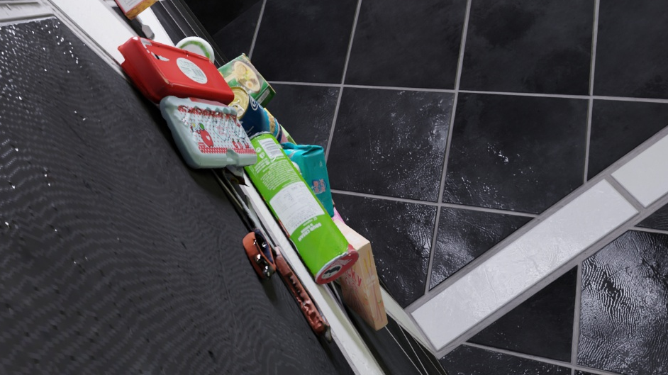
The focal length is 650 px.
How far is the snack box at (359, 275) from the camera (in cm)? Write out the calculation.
Opposite edges: (345, 223), (368, 325)
Physical size parallel to the image plane ≈ 15.7 cm
Size in pixels = sqrt((368 - 345)^2 + (325 - 223)^2) = 105 px
Depth = focal length * physical size / size in pixels = 650 * 15.7 / 105 = 97.2 cm
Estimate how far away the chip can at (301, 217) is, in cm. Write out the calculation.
Opposite edges: (250, 139), (344, 273)
Physical size parallel to the image plane ≈ 24.0 cm
Size in pixels = sqrt((344 - 250)^2 + (273 - 139)^2) = 164 px
Depth = focal length * physical size / size in pixels = 650 * 24.0 / 164 = 95.1 cm
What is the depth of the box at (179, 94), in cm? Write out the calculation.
Opposite edges: (137, 36), (226, 167)
Physical size parallel to the image plane ≈ 17.7 cm
Size in pixels = sqrt((226 - 137)^2 + (167 - 36)^2) = 158 px
Depth = focal length * physical size / size in pixels = 650 * 17.7 / 158 = 72.8 cm
